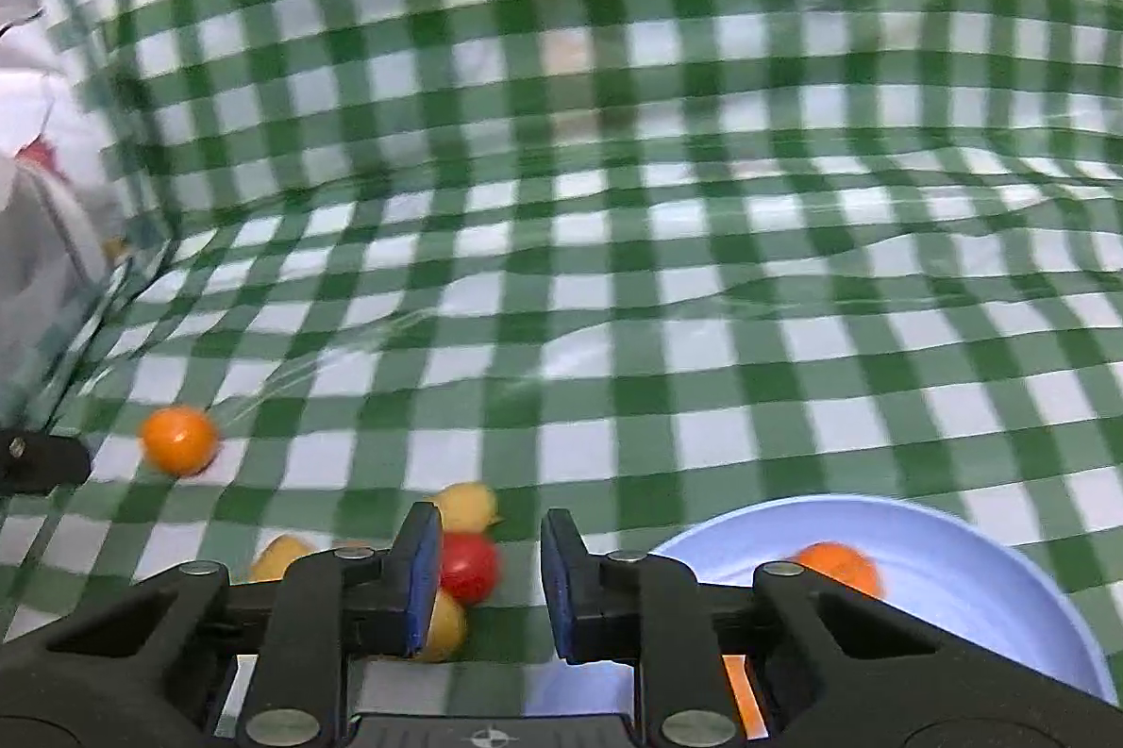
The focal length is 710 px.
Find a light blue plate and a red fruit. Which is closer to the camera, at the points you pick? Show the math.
Light blue plate: at (947, 574), depth ≈ 20.6 cm
Red fruit: at (469, 557), depth ≈ 25.3 cm
Compare the depths: 20.6 < 25.3
Closer: light blue plate
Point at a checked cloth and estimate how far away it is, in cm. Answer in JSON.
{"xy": [652, 127], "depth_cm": 46.7}
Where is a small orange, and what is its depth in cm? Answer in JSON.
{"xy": [180, 442], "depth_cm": 31.5}
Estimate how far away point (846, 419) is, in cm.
28.2
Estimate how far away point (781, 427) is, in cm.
28.6
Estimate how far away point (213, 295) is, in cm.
45.3
